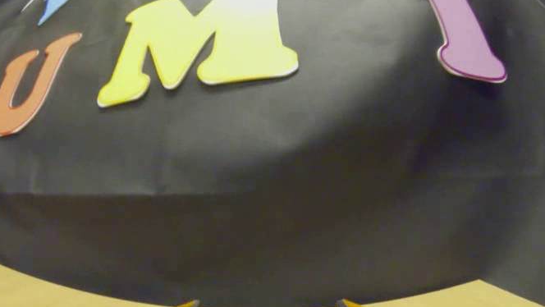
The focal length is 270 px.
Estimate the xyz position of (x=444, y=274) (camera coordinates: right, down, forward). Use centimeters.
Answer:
(25.8, 19.0, 28.7)

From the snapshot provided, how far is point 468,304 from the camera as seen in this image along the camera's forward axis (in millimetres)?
234

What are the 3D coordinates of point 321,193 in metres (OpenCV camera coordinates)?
(0.058, 0.053, 0.306)

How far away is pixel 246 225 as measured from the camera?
1.003 feet

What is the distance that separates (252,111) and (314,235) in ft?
0.63

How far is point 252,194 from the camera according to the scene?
0.31 meters

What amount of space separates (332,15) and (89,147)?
1.428 ft

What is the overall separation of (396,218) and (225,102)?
279 millimetres

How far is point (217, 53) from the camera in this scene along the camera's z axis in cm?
35.6

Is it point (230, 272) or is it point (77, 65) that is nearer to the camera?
point (230, 272)

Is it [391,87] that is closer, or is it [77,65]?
[391,87]

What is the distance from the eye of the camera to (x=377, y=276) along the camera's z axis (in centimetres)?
29.3

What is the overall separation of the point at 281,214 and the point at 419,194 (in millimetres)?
182

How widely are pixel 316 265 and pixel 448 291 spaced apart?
239mm

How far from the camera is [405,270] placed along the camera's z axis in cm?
29.1

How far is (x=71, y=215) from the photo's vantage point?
1.023ft

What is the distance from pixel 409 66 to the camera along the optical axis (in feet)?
1.01

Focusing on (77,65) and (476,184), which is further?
(77,65)

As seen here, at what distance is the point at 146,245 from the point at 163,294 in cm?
8.7

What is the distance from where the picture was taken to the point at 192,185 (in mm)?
310

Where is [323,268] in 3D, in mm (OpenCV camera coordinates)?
(66, 164, 298)
